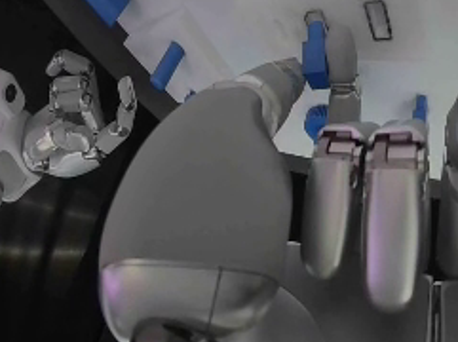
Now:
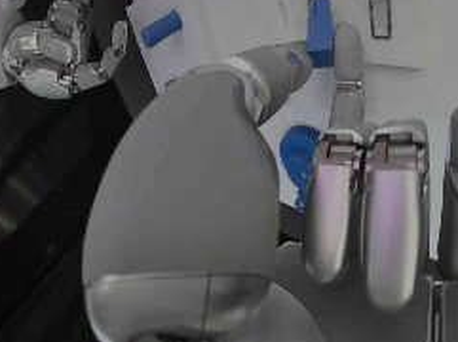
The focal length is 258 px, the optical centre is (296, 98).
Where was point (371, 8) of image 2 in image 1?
[369, 17]
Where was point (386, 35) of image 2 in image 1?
[387, 36]
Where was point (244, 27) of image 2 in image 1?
[245, 41]
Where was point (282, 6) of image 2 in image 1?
[279, 25]
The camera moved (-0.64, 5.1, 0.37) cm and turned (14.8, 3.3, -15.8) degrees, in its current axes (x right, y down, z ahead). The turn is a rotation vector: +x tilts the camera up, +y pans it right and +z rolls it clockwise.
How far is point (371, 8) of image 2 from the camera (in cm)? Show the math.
Same point in image 1: (369, 17)
Lens distortion: too large to triangulate
Depth: about 13.6 cm
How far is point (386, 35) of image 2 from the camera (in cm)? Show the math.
Same point in image 1: (387, 36)
Lens distortion: too large to triangulate
Depth: about 13.8 cm
